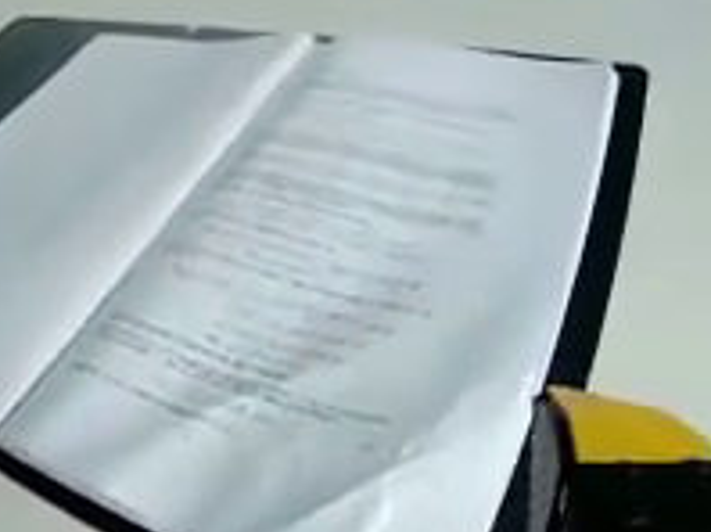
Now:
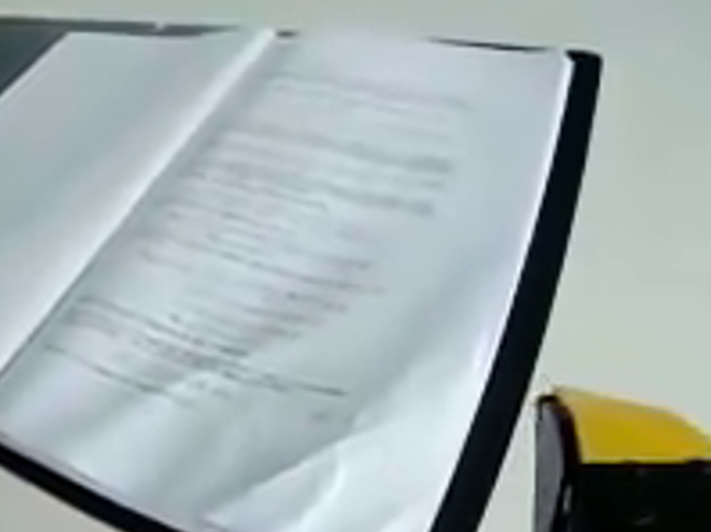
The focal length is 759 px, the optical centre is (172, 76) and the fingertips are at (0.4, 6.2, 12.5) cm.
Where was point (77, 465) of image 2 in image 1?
[110, 491]
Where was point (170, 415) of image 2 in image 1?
[208, 441]
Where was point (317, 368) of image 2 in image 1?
[362, 395]
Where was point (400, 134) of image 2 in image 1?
[443, 147]
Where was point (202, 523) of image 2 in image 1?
out of view
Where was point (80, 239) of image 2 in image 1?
[112, 252]
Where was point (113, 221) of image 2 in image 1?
[146, 233]
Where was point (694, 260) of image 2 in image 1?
out of view
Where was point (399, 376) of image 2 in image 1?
[447, 404]
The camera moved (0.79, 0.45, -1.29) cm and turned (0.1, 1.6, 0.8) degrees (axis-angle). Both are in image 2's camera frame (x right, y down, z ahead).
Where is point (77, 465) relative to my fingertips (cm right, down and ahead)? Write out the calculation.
Same point in image 1: (110, 491)
Lens distortion: too large to triangulate
Depth ≈ 24.9 cm
Right of the camera ≈ -3.5 cm
Down from the camera ≈ 14.1 cm
Offset = (right, down, depth) − fingertips = (-3.5, 14.1, 24.9) − (0.4, 6.2, 12.5) = (-3.9, 7.9, 12.4) cm
If I closed now, would that point be between the fingertips? no
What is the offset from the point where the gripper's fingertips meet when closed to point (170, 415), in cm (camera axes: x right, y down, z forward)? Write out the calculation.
Same point in image 1: (208, 441)
Lens distortion: too large to triangulate
Depth ≈ 25.7 cm
Right of the camera ≈ -0.1 cm
Down from the camera ≈ 12.3 cm
Offset = (right, down, depth) − fingertips = (-0.1, 12.3, 25.7) − (0.4, 6.2, 12.5) = (-0.5, 6.1, 13.2) cm
If I closed now, would that point be between the fingertips? no
